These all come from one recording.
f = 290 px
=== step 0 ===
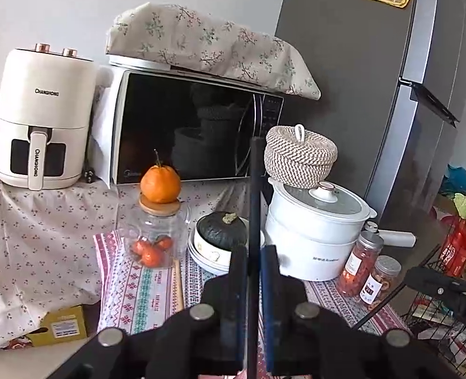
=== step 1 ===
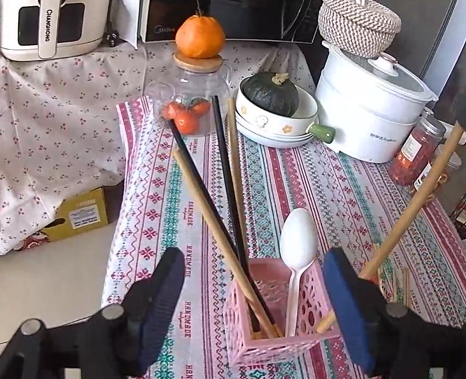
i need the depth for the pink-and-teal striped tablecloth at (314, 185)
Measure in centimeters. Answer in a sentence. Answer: The camera is 47.0 cm from the pink-and-teal striped tablecloth at (314, 185).
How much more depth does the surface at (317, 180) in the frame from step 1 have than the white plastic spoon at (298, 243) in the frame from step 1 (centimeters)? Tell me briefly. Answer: About 25.2 cm further away.
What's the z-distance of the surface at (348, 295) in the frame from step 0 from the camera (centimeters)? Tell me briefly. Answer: It's about 59.0 cm away.
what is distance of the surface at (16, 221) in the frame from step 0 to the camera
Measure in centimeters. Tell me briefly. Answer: About 51.6 cm from the camera.
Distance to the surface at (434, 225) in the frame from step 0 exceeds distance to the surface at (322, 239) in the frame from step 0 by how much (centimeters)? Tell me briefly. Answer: Approximately 154.0 cm.
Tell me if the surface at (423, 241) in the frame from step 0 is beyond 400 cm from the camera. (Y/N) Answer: N
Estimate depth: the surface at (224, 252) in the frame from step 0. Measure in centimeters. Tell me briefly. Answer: About 55.1 cm.
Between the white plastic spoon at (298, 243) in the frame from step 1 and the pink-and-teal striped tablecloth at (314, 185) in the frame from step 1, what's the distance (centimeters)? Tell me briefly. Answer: Looks like 25.9 cm.
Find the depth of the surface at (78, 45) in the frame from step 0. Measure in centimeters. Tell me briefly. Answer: It's 66.9 cm away.
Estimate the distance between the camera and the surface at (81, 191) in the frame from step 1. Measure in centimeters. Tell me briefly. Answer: Its depth is about 57.3 cm.
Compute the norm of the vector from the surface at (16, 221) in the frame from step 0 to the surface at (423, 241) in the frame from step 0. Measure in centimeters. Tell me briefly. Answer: Close to 223.0 cm.
